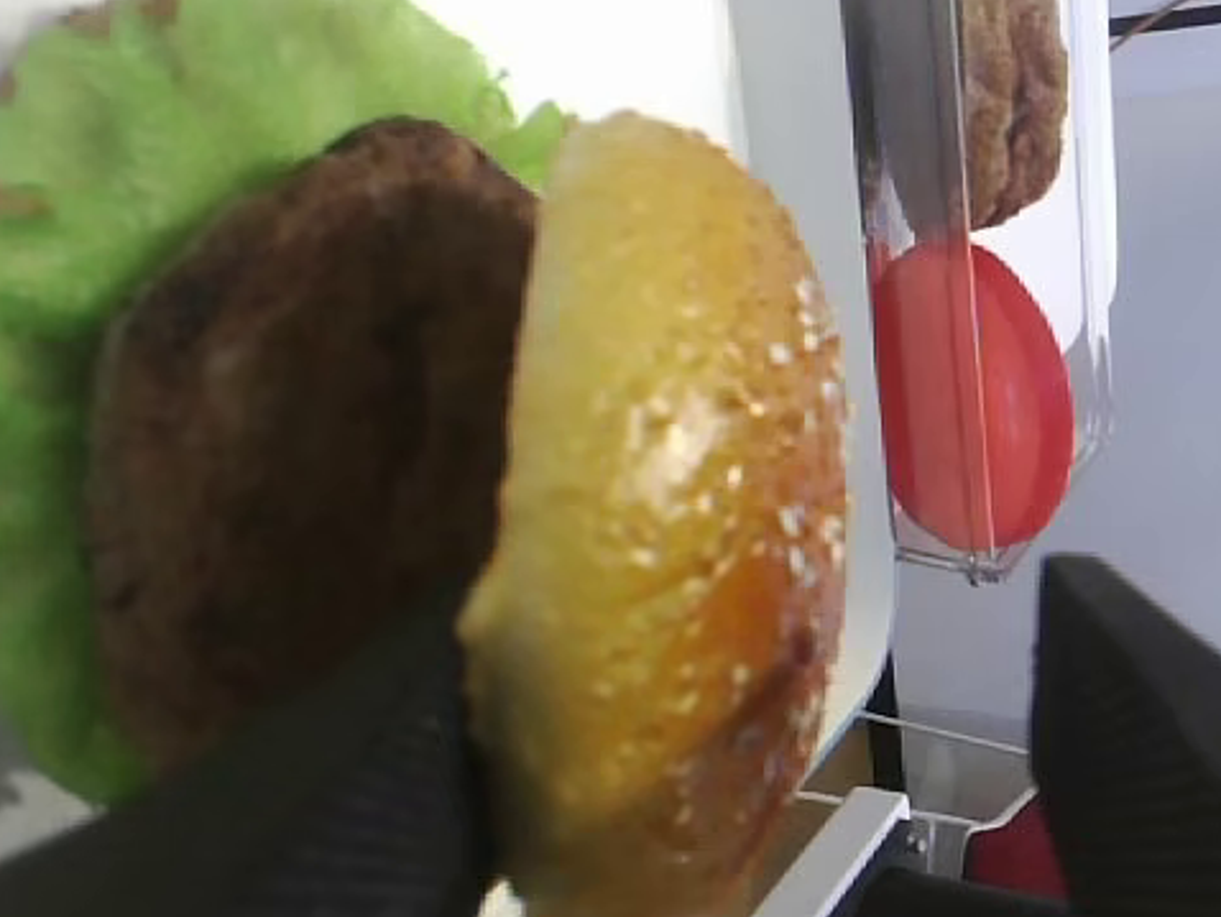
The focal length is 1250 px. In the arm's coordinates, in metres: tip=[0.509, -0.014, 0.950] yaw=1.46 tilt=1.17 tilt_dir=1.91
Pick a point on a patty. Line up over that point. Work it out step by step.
Patty: pixel (307, 427)
Spot straight below the gripper: (777, 695)
Gap right in the picture ≈ -0.010 m
Gap up in the picture ≈ 0.026 m
Picture right, in the arm's axes = (cos(yaw), sin(yaw)) = (cos(1.46), sin(1.46)) = (0.111, 0.994)
Picture up, in the arm's axes = (-sin(yaw), cos(yaw)) = (-0.994, 0.111)
Move = gap right × picture right + gap up × picture up = -0.010 × (0.111, 0.994) + 0.026 × (-0.994, 0.111) = (-0.027, -0.007) m
Target = tip + move = (0.509, -0.014) + (-0.027, -0.007) = (0.482, -0.021) m
Distance to move = √((-0.027)² + (-0.007)²) = 0.028 m
Lined up to begin with (within 0.02 m)? 0.028 ≥ 0.02, so no
